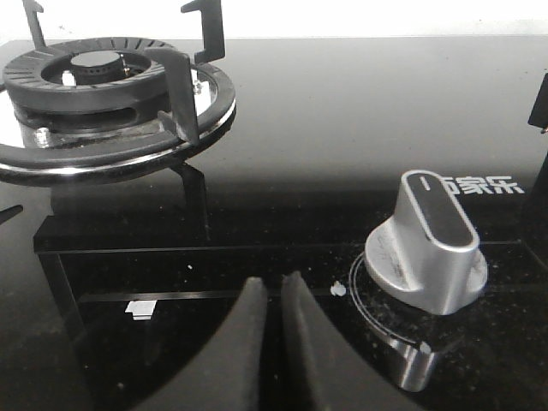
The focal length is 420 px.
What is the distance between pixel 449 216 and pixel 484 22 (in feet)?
1.78

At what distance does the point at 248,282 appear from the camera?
0.348 ft

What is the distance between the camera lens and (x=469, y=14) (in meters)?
0.57

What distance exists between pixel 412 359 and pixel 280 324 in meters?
0.06

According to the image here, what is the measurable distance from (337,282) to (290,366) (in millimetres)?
87

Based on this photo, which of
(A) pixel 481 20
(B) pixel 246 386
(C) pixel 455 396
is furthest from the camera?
(A) pixel 481 20

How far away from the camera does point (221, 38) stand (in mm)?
343

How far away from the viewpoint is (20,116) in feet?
0.91

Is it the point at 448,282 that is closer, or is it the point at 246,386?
the point at 246,386

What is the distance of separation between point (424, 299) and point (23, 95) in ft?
0.85

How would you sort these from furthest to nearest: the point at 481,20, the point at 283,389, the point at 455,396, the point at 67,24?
1. the point at 481,20
2. the point at 67,24
3. the point at 455,396
4. the point at 283,389

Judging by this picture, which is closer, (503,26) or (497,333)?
(497,333)

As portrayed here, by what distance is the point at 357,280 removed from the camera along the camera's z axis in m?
0.17

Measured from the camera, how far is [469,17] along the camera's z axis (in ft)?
1.86

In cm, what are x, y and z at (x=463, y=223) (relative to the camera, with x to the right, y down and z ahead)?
(5.9, 1.2, 13.3)

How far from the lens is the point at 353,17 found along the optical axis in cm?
55.9

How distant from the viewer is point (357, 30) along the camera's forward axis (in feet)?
1.86

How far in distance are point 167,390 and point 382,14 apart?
1.912 ft

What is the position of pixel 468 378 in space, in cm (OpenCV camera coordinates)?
(6.1, 6.0, 13.3)

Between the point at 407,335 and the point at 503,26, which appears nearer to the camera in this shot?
the point at 407,335

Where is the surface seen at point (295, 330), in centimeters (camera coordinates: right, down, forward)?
(0.4, 2.8, 8.2)

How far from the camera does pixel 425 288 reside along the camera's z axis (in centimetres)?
13.7

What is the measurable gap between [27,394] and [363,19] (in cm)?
55.2
